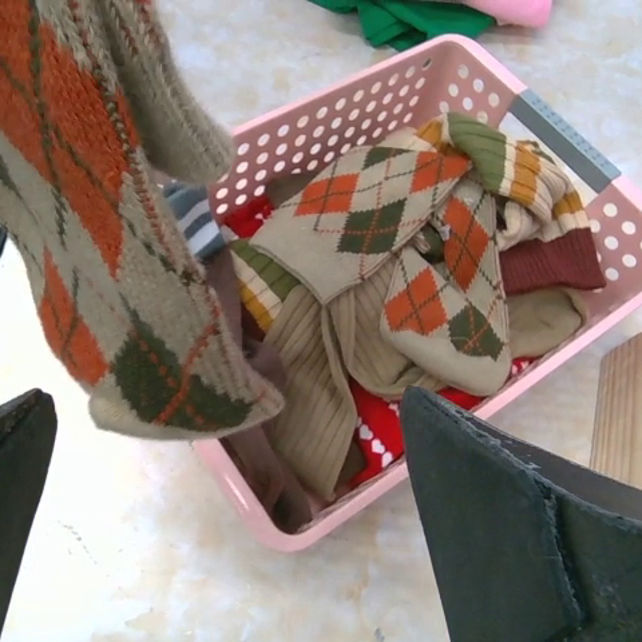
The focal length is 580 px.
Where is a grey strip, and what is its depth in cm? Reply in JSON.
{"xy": [531, 110], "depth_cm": 35.7}
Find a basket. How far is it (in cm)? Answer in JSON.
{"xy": [444, 76], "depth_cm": 39.6}
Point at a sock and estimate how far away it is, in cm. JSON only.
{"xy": [51, 127], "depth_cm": 7.5}
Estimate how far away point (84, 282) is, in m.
0.100
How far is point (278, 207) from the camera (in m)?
0.361
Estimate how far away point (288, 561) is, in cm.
31.7
